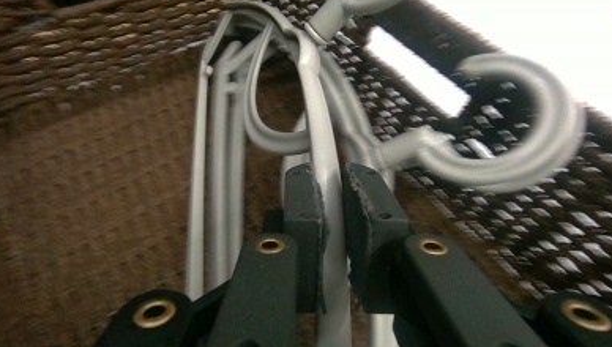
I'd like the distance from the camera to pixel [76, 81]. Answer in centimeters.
27
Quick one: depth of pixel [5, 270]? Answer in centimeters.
20
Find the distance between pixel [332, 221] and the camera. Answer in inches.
4
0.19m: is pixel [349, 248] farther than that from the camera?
no
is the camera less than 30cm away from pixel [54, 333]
yes
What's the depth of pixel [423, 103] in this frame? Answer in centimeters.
22
